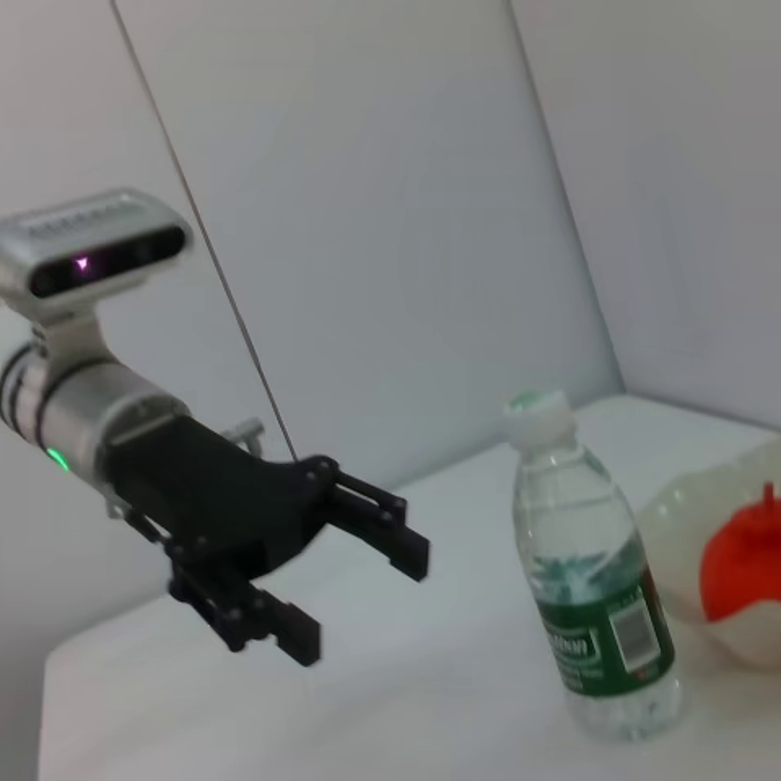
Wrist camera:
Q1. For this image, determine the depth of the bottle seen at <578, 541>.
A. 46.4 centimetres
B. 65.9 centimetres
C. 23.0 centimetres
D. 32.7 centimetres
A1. A. 46.4 centimetres

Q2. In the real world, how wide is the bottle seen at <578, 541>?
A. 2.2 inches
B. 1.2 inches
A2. A. 2.2 inches

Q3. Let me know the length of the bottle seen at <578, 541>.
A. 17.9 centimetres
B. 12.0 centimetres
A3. A. 17.9 centimetres

